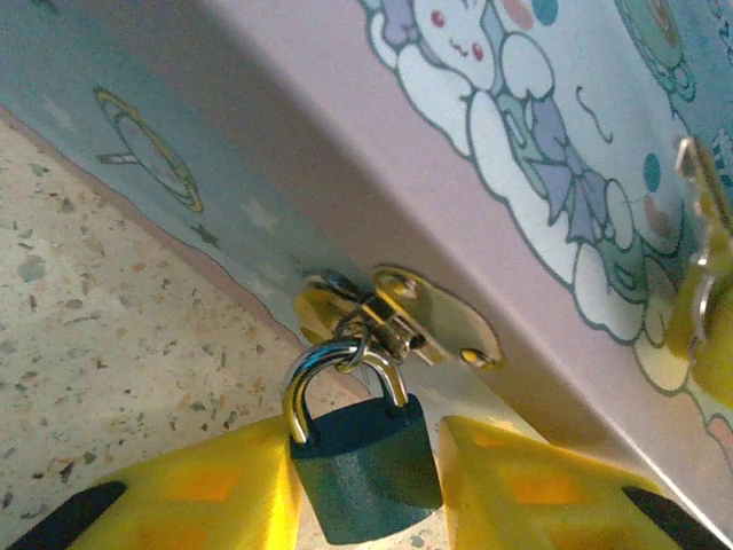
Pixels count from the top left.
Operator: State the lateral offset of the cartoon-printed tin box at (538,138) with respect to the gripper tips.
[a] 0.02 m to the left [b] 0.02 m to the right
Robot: [b]
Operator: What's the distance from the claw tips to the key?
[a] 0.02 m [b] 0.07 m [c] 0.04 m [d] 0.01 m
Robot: [b]
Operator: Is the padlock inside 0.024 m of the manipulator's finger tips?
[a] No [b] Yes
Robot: [b]
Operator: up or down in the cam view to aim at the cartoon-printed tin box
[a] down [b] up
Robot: [b]
